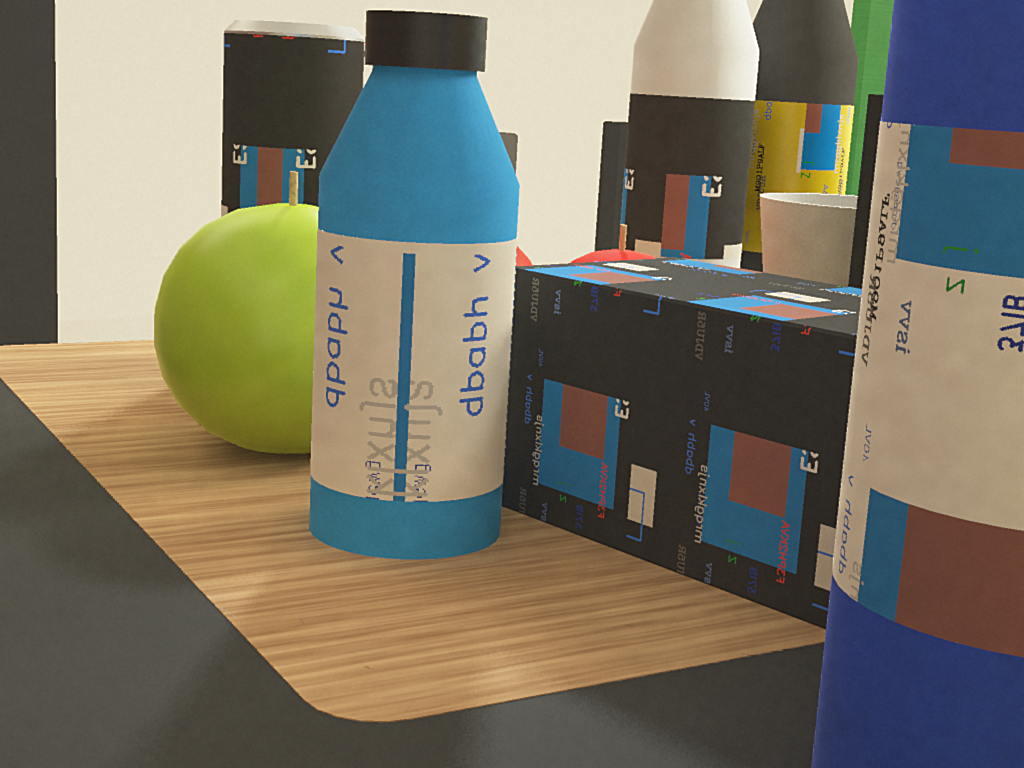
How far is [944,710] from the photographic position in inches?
8.53

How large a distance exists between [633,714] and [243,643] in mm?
83

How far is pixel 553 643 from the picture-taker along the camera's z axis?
1.015 feet

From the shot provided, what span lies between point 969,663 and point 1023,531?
0.022 metres

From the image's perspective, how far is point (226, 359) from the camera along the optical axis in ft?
1.350

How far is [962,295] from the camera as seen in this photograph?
8.15 inches

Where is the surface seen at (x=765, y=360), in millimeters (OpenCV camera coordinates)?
(58, -5, 331)

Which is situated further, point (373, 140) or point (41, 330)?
point (41, 330)

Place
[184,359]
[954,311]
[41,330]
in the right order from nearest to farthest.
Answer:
[954,311] → [184,359] → [41,330]

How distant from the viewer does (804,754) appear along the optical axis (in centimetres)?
26.5

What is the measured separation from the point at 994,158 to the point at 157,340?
0.289 metres

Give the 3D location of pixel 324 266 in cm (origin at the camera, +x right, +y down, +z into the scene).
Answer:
(-4.6, -2.9, 35.5)

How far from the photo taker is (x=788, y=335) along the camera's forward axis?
325mm

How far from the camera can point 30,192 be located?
2164 millimetres

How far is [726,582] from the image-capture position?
0.346 m

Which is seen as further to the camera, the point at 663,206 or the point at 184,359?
the point at 663,206

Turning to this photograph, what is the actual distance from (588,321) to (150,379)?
0.758 feet

